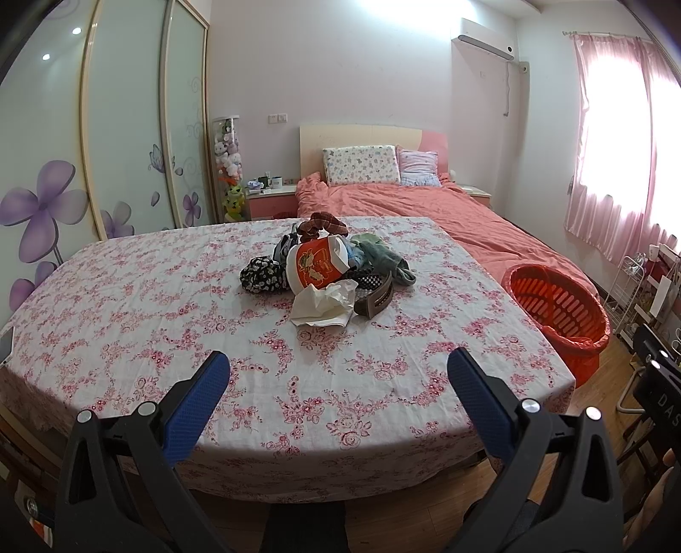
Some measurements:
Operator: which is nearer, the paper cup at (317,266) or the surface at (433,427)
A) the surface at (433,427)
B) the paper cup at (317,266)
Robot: A
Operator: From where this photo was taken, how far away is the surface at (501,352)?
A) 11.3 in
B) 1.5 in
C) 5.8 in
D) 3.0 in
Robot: A
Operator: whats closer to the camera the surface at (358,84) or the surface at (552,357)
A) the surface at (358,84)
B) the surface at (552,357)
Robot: B
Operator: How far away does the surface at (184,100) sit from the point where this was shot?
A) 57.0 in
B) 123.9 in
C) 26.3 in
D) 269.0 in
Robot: A
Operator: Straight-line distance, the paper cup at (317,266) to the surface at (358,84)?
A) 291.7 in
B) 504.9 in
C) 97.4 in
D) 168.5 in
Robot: C
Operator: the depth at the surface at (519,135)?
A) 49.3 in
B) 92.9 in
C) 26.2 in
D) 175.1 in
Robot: B
